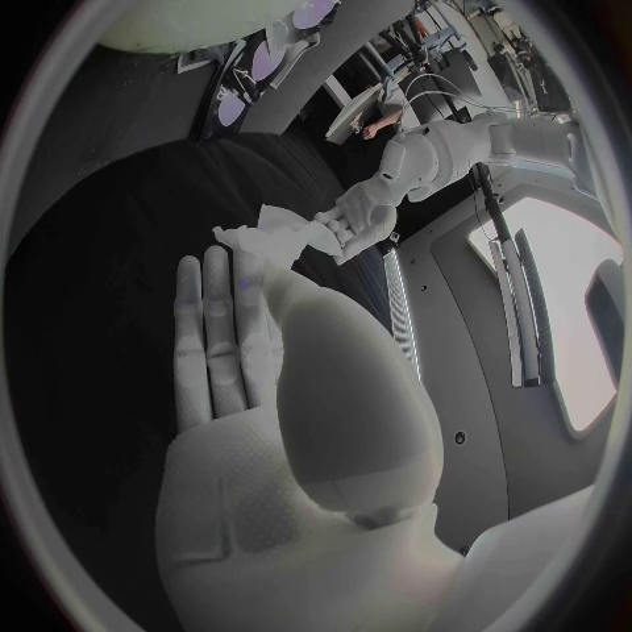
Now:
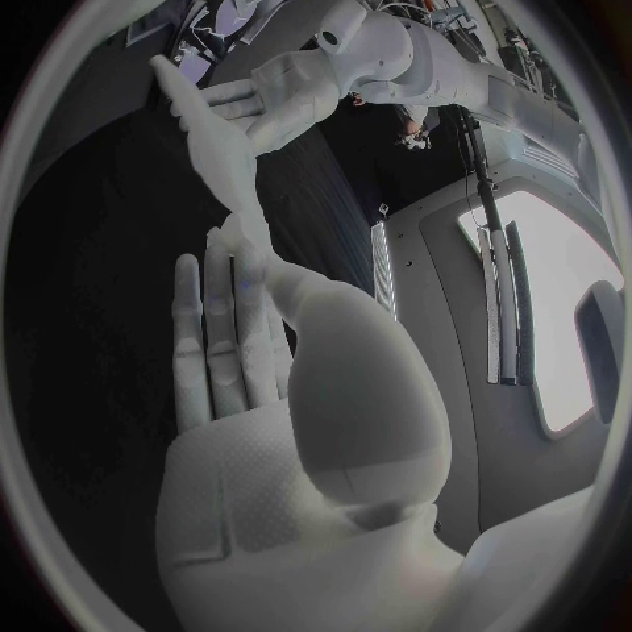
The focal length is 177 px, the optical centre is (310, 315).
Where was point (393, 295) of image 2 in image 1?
[410, 322]
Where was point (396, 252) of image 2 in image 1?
[410, 278]
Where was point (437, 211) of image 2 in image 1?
[447, 232]
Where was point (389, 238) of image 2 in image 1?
[402, 266]
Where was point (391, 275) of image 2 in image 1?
[407, 302]
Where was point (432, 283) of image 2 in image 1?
[448, 304]
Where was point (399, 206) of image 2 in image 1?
[410, 232]
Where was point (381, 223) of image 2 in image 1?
[393, 251]
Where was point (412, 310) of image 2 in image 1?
[430, 333]
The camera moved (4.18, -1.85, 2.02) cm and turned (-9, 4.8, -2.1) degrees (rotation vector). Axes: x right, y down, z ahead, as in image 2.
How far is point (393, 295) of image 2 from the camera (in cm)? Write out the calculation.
In image 1: (410, 322)
Lens distortion: too large to triangulate
Depth ≈ 191.3 cm
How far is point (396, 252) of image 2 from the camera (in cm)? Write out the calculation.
In image 1: (410, 278)
Lens distortion: too large to triangulate
Depth ≈ 220.8 cm
